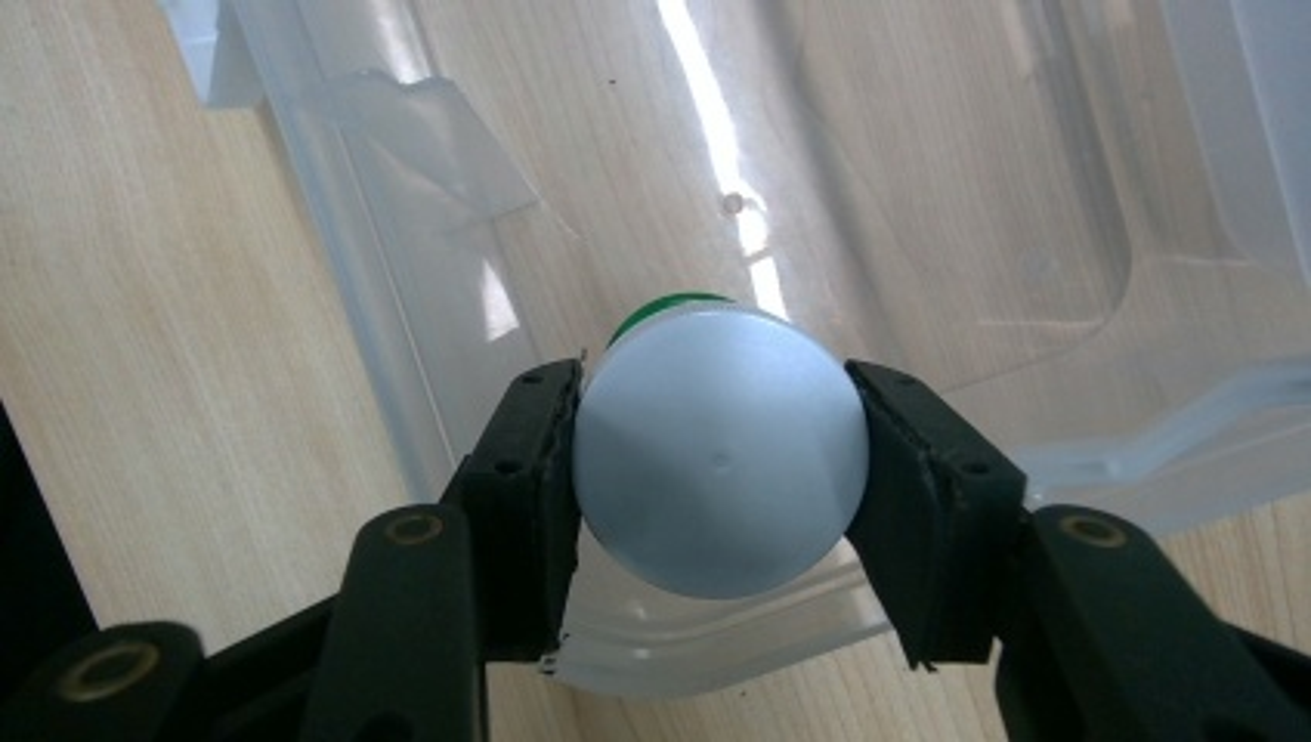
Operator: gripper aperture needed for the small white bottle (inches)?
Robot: It measures about 1.5 inches.
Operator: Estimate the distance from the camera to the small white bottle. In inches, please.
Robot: The camera is 3.4 inches from the small white bottle.
